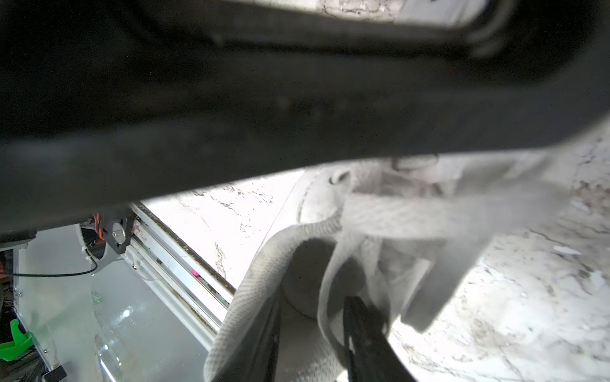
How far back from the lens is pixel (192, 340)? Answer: approx. 28.4 centimeters
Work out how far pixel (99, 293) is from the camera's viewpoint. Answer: approx. 37.7 centimeters
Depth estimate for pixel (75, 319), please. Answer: approx. 43.4 centimeters
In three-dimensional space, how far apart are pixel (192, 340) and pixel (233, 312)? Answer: approx. 24.6 centimeters
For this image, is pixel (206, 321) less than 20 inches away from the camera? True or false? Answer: true
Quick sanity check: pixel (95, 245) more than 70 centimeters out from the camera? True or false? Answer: false
